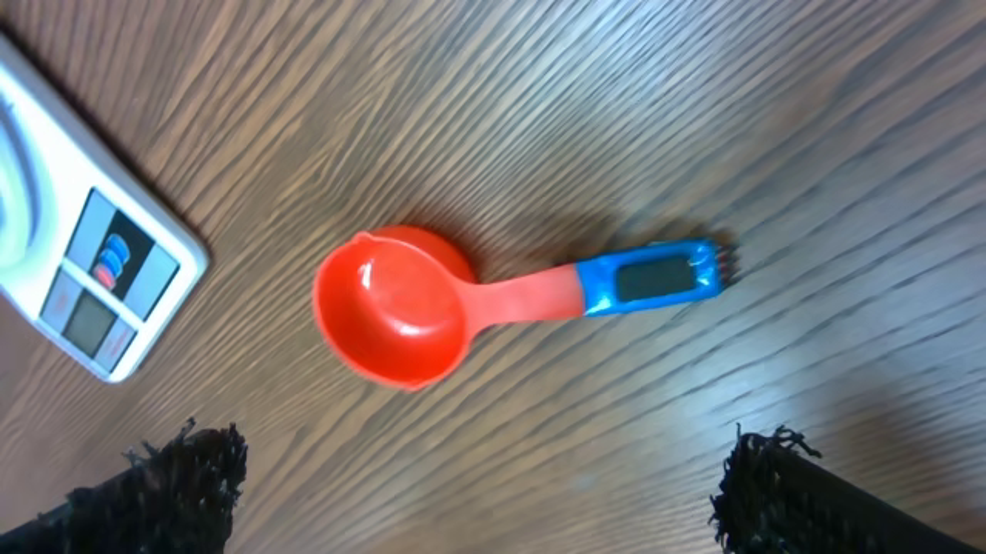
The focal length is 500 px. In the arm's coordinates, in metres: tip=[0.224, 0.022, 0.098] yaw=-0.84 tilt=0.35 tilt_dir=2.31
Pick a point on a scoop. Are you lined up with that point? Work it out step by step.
Scoop: pixel (402, 305)
Going straight down, the gripper lands at: (580, 273)
Error right in the picture ≈ -0.074 m
Error up in the picture ≈ -0.029 m
Picture right, in the arm's axes = (cos(yaw), sin(yaw)) = (cos(-0.84), sin(-0.84)) = (0.667, -0.745)
Picture up, in the arm's axes = (-sin(yaw), cos(yaw)) = (0.745, 0.667)
Move = error right · picture right + error up · picture up = -0.074 · (0.667, -0.745) + (-0.029) · (0.745, 0.667) = (-0.071, 0.036) m
Goal = tip + move = (0.224, 0.022) + (-0.071, 0.036) = (0.153, 0.058) m
Distance to move = √((-0.071)² + 0.036²) = 0.080 m
Lined up (within 0.02 m)? 0.080 ≥ 0.02, so no
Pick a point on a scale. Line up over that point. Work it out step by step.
Scale: pixel (103, 260)
Going straight down, the gripper lands at: (580, 273)
Error right in the picture ≈ -0.258 m
Error up in the picture ≈ -0.036 m (measured parallel to the ground, though from here the point appears above the landing spot)
Picture right, in the arm's axes = (cos(yaw), sin(yaw)) = (cos(-0.84), sin(-0.84)) = (0.667, -0.745)
Picture up, in the arm's axes = (-sin(yaw), cos(yaw)) = (0.745, 0.667)
Move = error right · picture right + error up · picture up = -0.258 · (0.667, -0.745) + (-0.036) · (0.745, 0.667) = (-0.199, 0.168) m
Goal = tip + move = (0.224, 0.022) + (-0.199, 0.168) = (0.025, 0.190) m
Distance to move = √((-0.199)² + 0.168²) = 0.260 m
Lined up before moving (within 0.02 m)? 0.260 ≥ 0.02, so no
